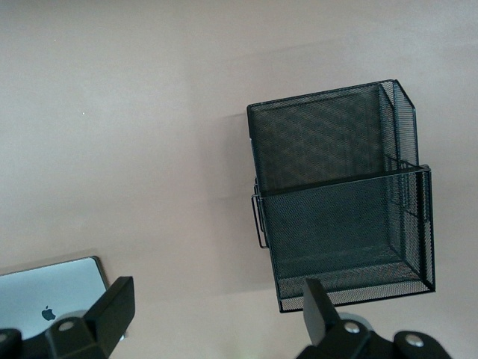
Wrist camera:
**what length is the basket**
about 14.5 inches

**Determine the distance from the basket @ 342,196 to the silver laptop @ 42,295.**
about 26.9 inches

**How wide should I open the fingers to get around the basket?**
about 10.2 inches

